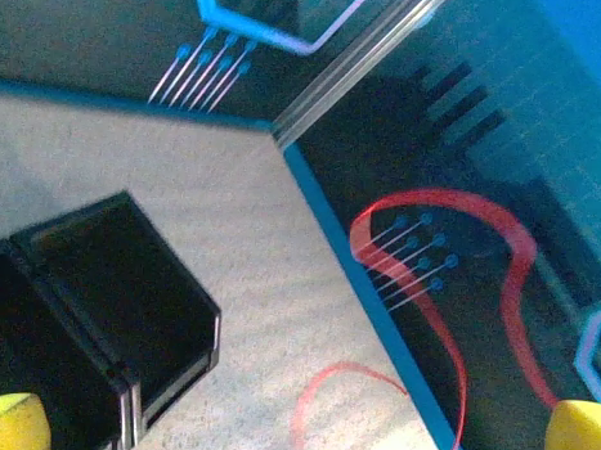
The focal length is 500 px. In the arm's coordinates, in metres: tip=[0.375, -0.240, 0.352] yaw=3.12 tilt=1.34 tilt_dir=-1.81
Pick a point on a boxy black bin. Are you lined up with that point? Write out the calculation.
Boxy black bin: at (103, 259)
Where the gripper would land if lowered vertically: below the picture
Error right in the picture ≈ 0.032 m
Error up in the picture ≈ 0.284 m
Picture right, in the arm's axes = (cos(yaw), sin(yaw)) = (cos(3.12), sin(3.12)) = (-1.000, 0.022)
Picture up, in the arm's axes = (-sin(yaw), cos(yaw)) = (-0.022, -1.000)
Move = error right × picture right + error up × picture up = 0.032 × (-1.000, 0.022) + 0.284 × (-0.022, -1.000) = (-0.038, -0.283) m
Goal = tip + move = (0.375, -0.240) + (-0.038, -0.283) = (0.337, -0.523) m
Distance to move = √((-0.038)² + (-0.283)²) = 0.286 m
Lined up (within 0.02 m)? 0.286 ≥ 0.02, so no
